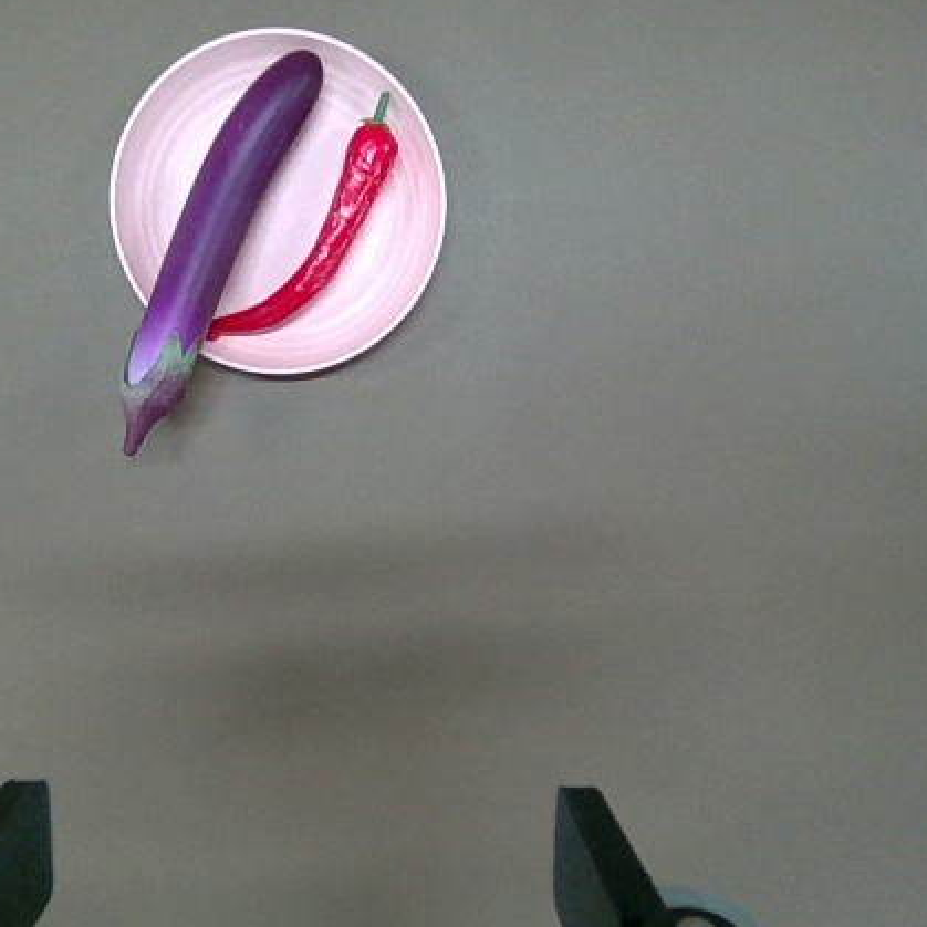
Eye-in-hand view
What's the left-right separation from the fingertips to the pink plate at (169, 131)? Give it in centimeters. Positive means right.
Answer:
-10.4
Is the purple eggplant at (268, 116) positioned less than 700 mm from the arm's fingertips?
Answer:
Yes
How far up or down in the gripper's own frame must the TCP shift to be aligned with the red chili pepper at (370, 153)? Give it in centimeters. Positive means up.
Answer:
22.3
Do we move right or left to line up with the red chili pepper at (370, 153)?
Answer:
right
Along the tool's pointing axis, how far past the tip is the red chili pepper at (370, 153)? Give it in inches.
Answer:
14.1
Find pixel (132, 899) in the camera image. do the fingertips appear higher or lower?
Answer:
Higher
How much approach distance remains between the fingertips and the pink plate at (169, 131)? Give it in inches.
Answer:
14.4
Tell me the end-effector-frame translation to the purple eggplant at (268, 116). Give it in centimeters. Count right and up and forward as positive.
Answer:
(-4.3, 23.9, 34.4)
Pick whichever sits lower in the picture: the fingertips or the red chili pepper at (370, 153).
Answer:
The fingertips
